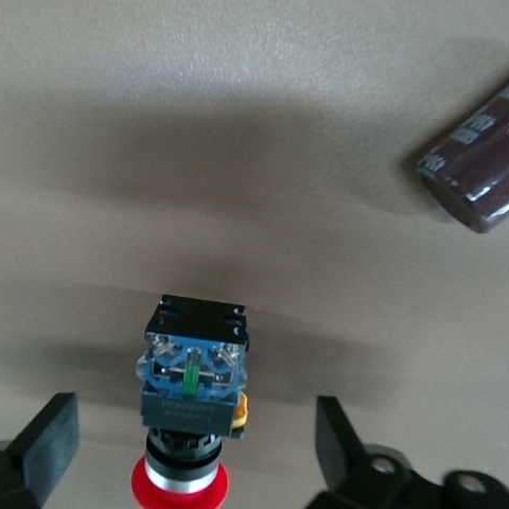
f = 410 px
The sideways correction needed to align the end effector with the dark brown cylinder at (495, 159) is 8.5 centimeters right.
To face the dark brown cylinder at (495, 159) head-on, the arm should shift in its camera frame up.
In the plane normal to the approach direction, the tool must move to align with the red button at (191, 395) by 0.1 centimeters left and 1.8 centimeters up.
